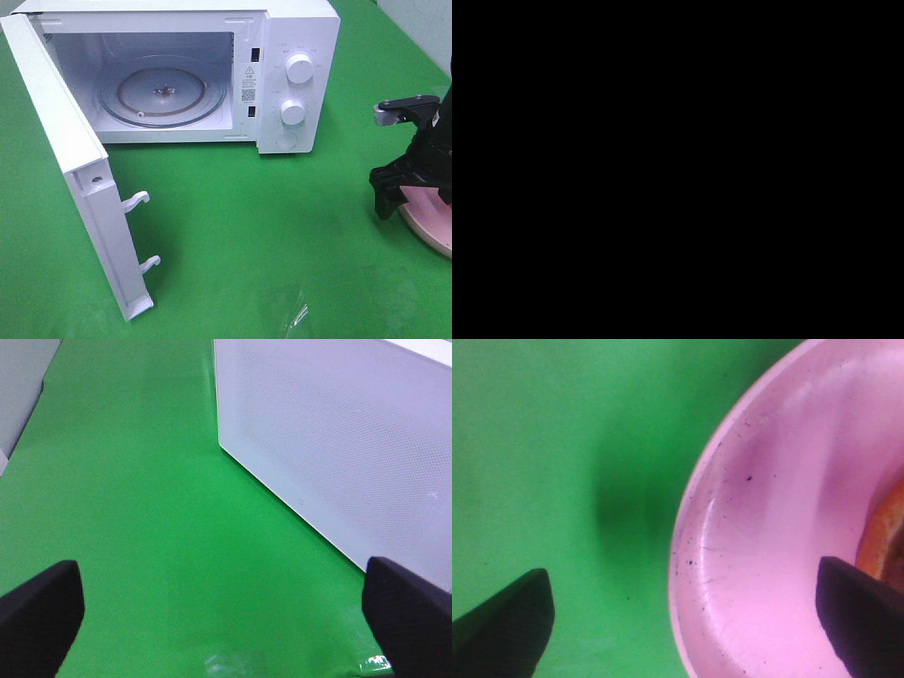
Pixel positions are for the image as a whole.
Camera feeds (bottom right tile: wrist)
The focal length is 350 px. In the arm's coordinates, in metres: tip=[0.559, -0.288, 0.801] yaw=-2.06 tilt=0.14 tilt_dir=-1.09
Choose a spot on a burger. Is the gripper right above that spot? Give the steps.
Burger: pixel (883, 533)
Spot straight below the gripper: (669, 541)
Error right in the image ≈ 0.091 m
Error up in the image ≈ 0.008 m
Image right, in the arm's axes = (cos(yaw), sin(yaw)) = (cos(-2.06), sin(-2.06)) = (-0.470, -0.883)
Image up, in the arm's axes = (-sin(yaw), cos(yaw)) = (0.883, -0.470)
Move = error right · image right + error up · image up = 0.091 · (-0.470, -0.883) + 0.008 · (0.883, -0.470) = (-0.036, -0.084) m
New position = tip + move = (0.559, -0.288) + (-0.036, -0.084) = (0.523, -0.372) m
Distance to move = √((-0.036)² + (-0.084)²) = 0.091 m
Lined up (within 0.02 m)? 0.091 ≥ 0.02, so no
